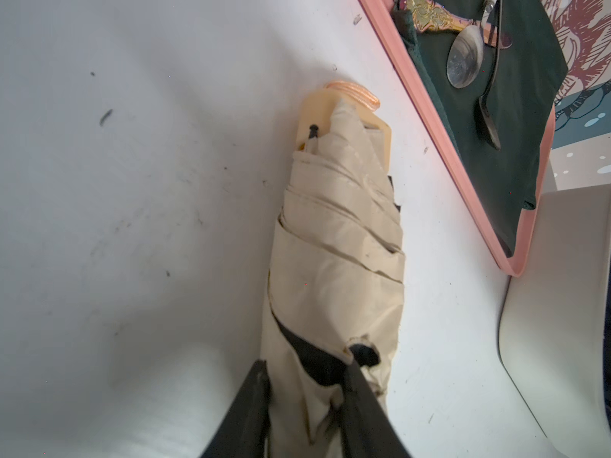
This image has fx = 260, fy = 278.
[request] From where this photo was taken, how far away is the green cloth @ column 507, row 158? Measure in cm.
[reply] 27.2 centimeters
[request] Going by depth from the camera, is the cream box @ column 545, row 316 the nearer one relative to the pink tray @ column 438, row 130? Yes or no?
[reply] no
[request] Of the two, point column 545, row 405 and the white desk @ column 102, row 199, which one is farther back?
[reply] point column 545, row 405
[request] From where this photo was taken, how far away is point column 101, row 235? Measure in cm.
[reply] 8.5 centimeters
[request] 5 centimeters — is point column 231, row 19 closer than that to the camera? Yes or no?
[reply] no
[request] In this image, which is closer: point column 67, row 155 or point column 316, row 23?
[reply] point column 67, row 155
[request] Say the depth of point column 382, row 222. Measure in cm.
[reply] 10.0 centimeters
[request] what's the real distance the pink tray @ column 438, row 130 to the green cloth @ column 507, row 158
Measure in cm.
[reply] 14.5 centimeters
